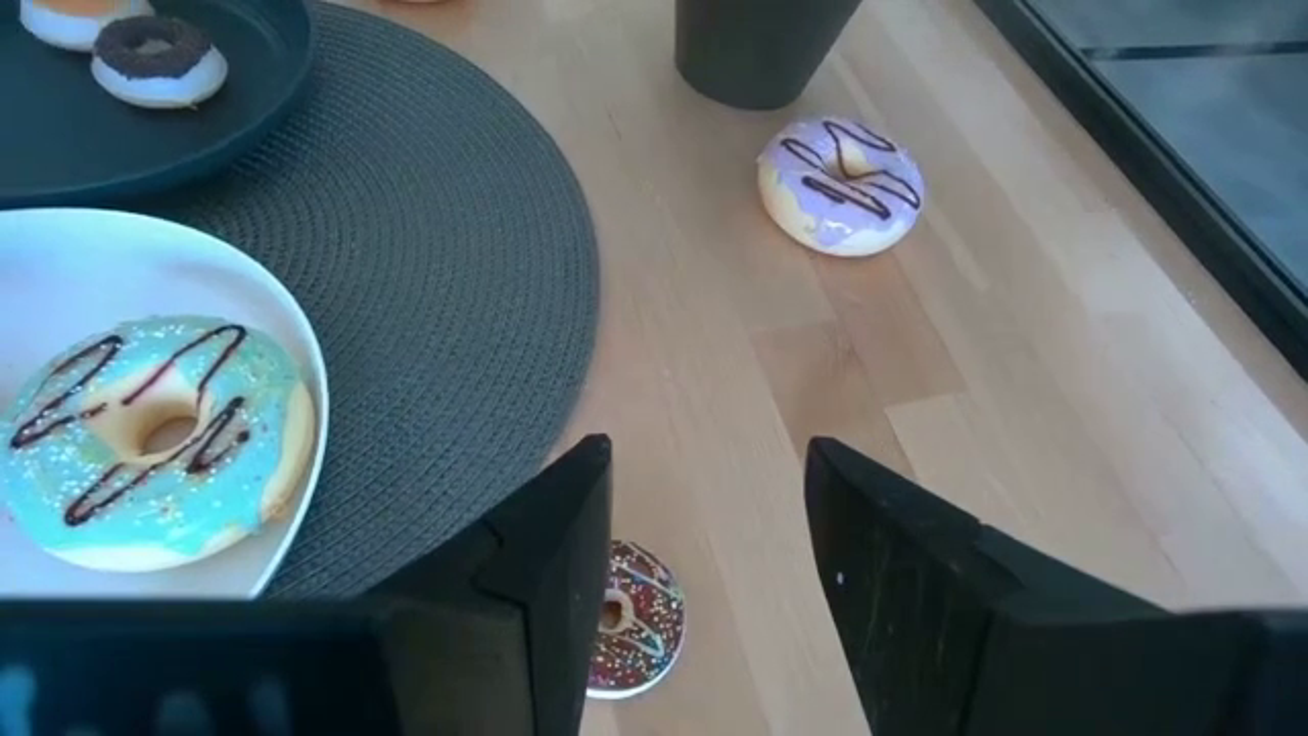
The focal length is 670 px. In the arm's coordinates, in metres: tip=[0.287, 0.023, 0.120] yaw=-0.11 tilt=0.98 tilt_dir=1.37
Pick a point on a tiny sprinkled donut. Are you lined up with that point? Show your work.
Tiny sprinkled donut: at (626, 614)
Spot straight below the gripper: (636, 647)
Error right in the picture ≈ -0.004 m
Error up in the picture ≈ 0.010 m
Picture right, in the arm's axes = (cos(yaw), sin(yaw)) = (cos(-0.11), sin(-0.11)) = (0.994, -0.110)
Picture up, in the arm's axes = (-sin(yaw), cos(yaw)) = (0.110, 0.994)
Move = error right × picture right + error up × picture up = -0.004 × (0.994, -0.110) + 0.010 × (0.110, 0.994) = (-0.003, 0.010) m
New position = tip + move = (0.287, 0.023) + (-0.003, 0.010) = (0.284, 0.033) m
Distance to move = √((-0.003)² + 0.010²) = 0.010 m
Lined up (within 0.02 m)? 0.010 < 0.02, so yes
